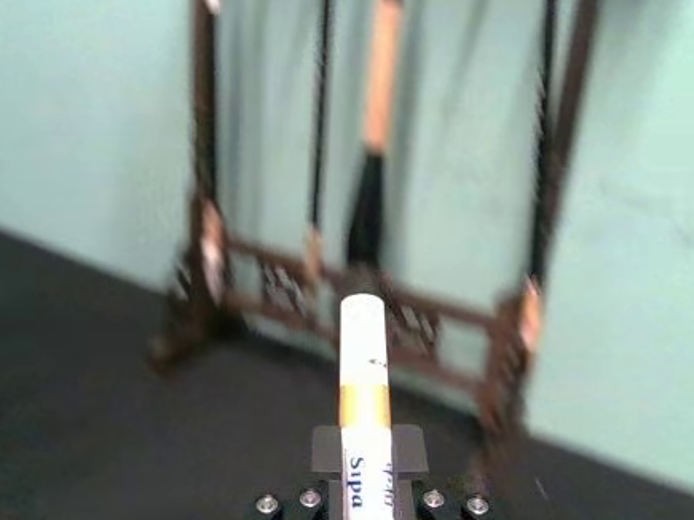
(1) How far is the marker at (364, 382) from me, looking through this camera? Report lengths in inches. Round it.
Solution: 7 in
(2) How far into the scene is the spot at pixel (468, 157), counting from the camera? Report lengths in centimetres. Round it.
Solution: 41 cm
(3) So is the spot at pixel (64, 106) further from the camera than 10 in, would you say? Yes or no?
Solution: yes
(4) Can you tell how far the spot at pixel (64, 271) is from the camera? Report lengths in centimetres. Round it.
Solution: 64 cm
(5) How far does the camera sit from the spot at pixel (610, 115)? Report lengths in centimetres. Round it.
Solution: 36 cm
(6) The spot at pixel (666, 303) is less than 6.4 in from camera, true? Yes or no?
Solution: no
